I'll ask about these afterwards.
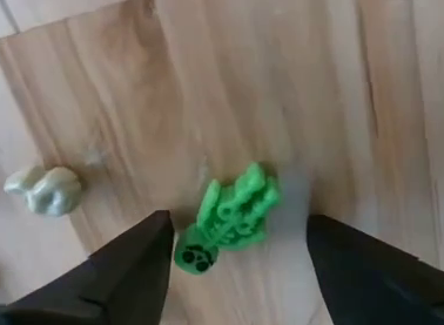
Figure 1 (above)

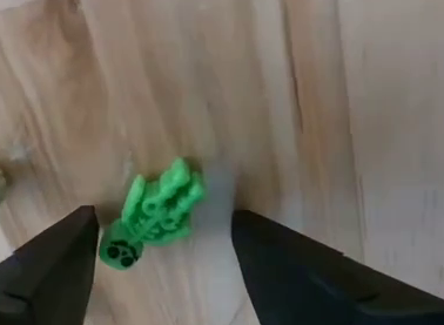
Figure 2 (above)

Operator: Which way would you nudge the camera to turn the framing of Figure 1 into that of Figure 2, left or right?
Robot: right
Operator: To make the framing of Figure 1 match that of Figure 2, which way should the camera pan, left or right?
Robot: right
